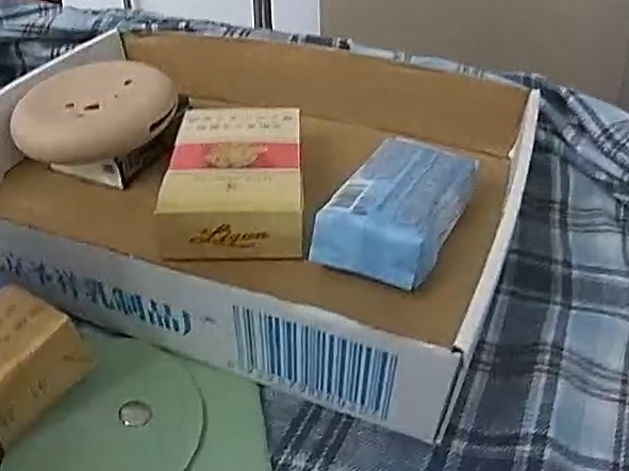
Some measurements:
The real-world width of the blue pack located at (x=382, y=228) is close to 5 cm.
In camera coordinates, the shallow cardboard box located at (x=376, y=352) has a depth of 17 cm.
